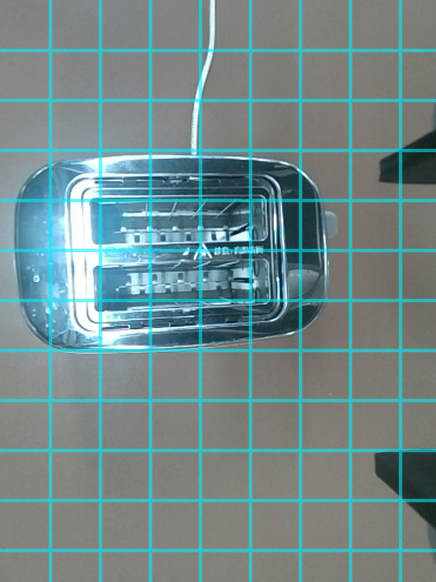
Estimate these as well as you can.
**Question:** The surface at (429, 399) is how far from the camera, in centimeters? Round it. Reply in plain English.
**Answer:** It's about 60 centimeters away.

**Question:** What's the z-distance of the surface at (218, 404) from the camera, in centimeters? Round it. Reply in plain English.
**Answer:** 55 centimeters.

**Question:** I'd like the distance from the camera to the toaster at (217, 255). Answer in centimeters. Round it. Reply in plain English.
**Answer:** It's about 37 centimeters away.

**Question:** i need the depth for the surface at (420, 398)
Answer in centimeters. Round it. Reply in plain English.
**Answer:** Depth: 60 centimeters.

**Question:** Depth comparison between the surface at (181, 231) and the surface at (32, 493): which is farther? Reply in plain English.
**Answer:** It would be the surface at (32, 493).

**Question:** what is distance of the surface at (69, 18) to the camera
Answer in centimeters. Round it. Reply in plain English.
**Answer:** The camera is 52 centimeters from the surface at (69, 18).

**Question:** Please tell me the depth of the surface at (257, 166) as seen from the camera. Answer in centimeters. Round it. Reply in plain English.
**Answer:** The surface at (257, 166) sits about 38 centimeters away.

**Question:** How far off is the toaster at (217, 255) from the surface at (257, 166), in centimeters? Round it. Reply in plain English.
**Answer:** Close to 8 centimeters.

